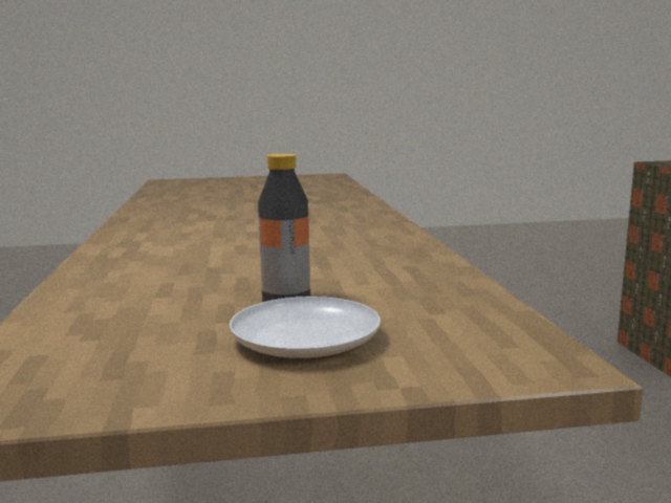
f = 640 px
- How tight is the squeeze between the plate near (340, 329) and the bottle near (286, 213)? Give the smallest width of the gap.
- approx. 2.4 centimetres
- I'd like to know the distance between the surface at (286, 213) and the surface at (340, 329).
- approx. 13.3 centimetres
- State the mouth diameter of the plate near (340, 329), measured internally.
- approx. 13.3 centimetres
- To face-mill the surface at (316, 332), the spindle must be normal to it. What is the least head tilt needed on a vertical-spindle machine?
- approx. 0°
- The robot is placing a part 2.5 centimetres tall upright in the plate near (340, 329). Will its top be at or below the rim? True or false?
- false
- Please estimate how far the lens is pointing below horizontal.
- approx. 14°
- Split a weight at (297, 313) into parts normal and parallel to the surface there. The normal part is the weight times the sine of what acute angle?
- approx. 64°
